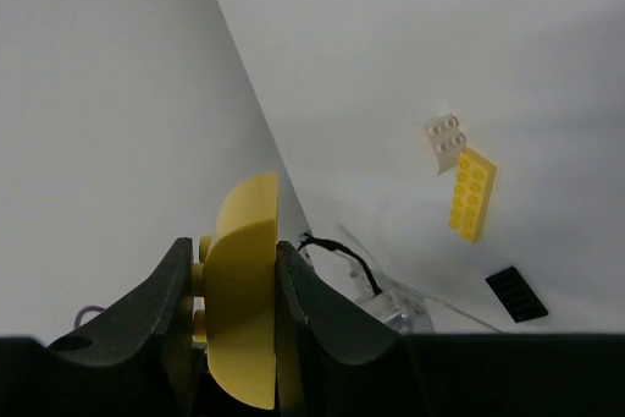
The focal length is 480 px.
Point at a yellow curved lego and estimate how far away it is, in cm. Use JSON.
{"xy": [245, 302], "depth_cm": 13.1}
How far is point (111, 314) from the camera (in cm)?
8.6
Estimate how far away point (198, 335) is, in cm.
13.6
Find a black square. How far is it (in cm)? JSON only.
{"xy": [515, 294], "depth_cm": 43.2}
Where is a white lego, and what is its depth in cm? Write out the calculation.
Location: (443, 141)
Edges: (440, 117), (455, 165)
Apparent size = √((455 - 440)² + (165 - 117)²) = 50 px
Physical size ≈ 4.4 cm
Distance from the camera = focal length · physical size / apparent size = 480 · 4.4 / 50 = 42.2 cm
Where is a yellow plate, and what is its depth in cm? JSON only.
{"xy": [471, 195], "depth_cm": 42.2}
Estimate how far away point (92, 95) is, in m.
0.902
